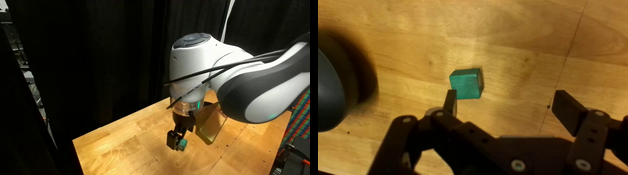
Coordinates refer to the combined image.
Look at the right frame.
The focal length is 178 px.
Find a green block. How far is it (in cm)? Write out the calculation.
Position in the image: (467, 84)
Opposite edges: (464, 69), (467, 98)
Apparent size = √((467 − 464)² + (98 − 69)²) = 29 px
Real size ≈ 4.3 cm
Depth = focal length × real size ÷ apparent size = 178 × 4.3 ÷ 29 = 26.4 cm
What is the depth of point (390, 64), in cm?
29.8
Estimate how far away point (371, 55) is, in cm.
29.9
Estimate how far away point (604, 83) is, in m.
0.246
